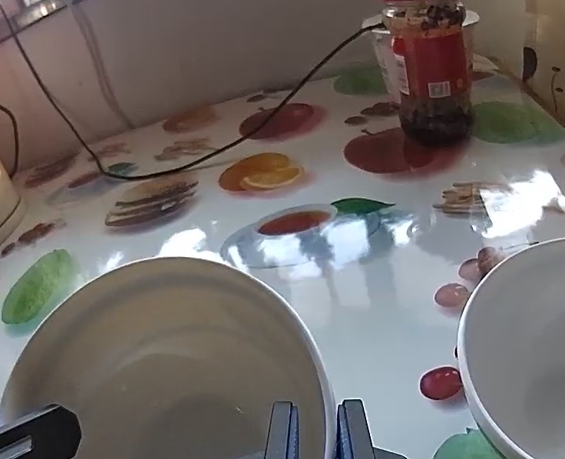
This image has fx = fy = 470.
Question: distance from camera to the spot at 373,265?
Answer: 28.0cm.

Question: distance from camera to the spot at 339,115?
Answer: 47.2cm.

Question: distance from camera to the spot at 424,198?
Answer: 32.1cm.

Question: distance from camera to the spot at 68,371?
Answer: 15.0cm.

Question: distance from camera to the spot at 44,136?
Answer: 62.1cm.

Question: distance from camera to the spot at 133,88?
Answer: 59.2cm.

